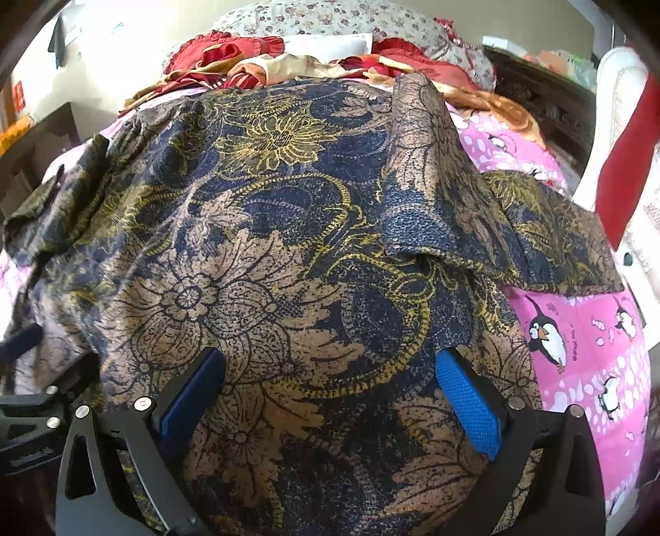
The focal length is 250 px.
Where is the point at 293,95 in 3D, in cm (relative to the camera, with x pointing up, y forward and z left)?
(17.8, 20.0, 3.7)

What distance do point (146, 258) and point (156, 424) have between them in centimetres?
11.7

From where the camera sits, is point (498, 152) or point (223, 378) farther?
point (498, 152)

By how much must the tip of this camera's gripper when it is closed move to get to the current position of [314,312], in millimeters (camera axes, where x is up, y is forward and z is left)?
(20, -13, 8)

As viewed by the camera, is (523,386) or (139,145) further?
(139,145)

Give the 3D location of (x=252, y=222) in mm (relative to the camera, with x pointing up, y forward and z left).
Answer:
(33, 147, 47)

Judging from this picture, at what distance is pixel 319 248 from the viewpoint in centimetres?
13.7

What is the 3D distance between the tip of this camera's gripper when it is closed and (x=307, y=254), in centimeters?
5.1

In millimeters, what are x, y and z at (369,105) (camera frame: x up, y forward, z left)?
(160, 196, -37)

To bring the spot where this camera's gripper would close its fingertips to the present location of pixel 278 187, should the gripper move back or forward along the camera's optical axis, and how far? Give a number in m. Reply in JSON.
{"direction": "forward", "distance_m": 0.033}

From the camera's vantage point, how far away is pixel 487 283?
0.129m

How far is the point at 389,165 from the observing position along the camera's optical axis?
0.460ft

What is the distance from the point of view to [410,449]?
80mm

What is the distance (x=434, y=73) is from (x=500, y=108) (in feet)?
1.337

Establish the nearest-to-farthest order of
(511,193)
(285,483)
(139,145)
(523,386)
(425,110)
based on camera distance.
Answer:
(285,483), (523,386), (425,110), (511,193), (139,145)

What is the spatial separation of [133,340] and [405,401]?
0.130 meters

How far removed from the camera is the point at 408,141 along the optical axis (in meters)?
0.128

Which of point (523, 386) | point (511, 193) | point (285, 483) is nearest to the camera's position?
point (285, 483)

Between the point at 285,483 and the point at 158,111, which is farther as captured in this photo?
the point at 158,111

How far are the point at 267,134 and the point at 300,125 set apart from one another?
0.094 feet

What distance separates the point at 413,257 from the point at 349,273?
0.038 metres

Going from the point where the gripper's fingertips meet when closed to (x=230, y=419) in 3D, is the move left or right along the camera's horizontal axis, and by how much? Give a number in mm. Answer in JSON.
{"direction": "left", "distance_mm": 42}

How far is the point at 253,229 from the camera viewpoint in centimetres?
14.4

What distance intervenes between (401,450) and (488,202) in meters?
0.169

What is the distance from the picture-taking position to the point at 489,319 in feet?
0.402

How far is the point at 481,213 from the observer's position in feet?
0.463

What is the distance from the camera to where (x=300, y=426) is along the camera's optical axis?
87mm
